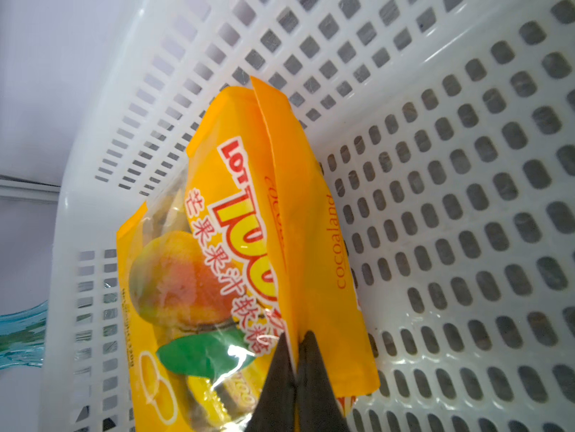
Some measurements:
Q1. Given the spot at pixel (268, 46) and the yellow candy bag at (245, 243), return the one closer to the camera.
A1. The nearer one is the yellow candy bag at (245, 243).

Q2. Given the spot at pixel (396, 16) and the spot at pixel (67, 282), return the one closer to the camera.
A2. The nearer one is the spot at pixel (396, 16).

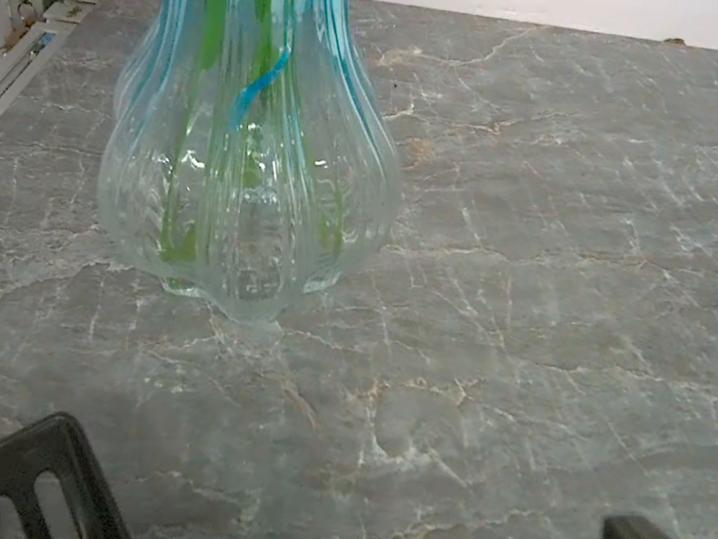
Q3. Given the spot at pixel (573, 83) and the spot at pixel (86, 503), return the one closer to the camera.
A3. The nearer one is the spot at pixel (86, 503).

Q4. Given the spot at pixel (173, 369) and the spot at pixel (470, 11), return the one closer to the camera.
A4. The nearer one is the spot at pixel (173, 369).

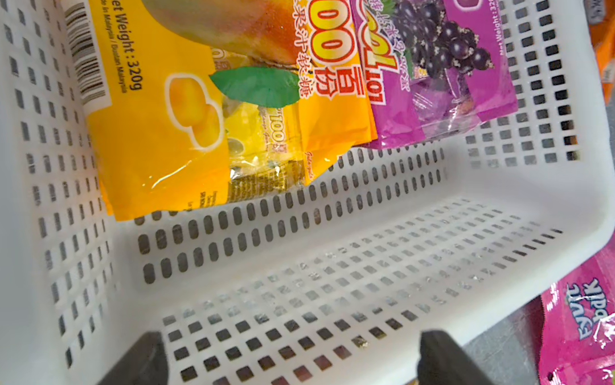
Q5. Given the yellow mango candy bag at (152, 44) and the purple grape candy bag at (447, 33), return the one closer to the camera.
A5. The nearer one is the yellow mango candy bag.

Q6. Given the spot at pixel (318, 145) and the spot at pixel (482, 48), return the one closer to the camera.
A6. The nearer one is the spot at pixel (318, 145).

